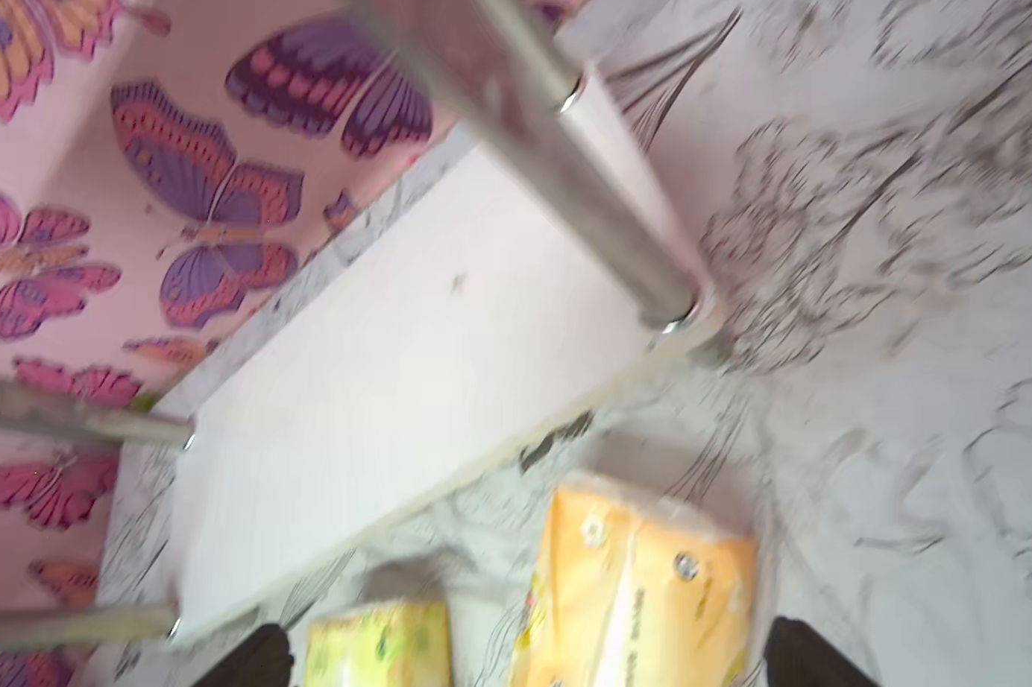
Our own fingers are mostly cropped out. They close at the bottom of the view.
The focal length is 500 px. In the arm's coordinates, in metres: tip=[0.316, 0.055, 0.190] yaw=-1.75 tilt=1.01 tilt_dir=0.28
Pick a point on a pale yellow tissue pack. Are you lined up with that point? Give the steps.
Pale yellow tissue pack: pixel (628, 659)
Where the gripper would land if lowered vertically: (739, 624)
Error right in the picture ≈ -0.053 m
Error up in the picture ≈ -0.016 m
Picture right, in the arm's axes = (cos(yaw), sin(yaw)) = (cos(-1.75), sin(-1.75)) = (-0.178, -0.984)
Picture up, in the arm's axes = (-sin(yaw), cos(yaw)) = (0.984, -0.178)
Move = error right · picture right + error up · picture up = -0.053 · (-0.178, -0.984) + (-0.016) · (0.984, -0.178) = (-0.006, 0.055) m
Goal = tip + move = (0.316, 0.055) + (-0.006, 0.055) = (0.310, 0.110) m
Distance to move = √((-0.006)² + 0.055²) = 0.055 m
Lined up (within 0.02 m)? 0.055 ≥ 0.02, so no
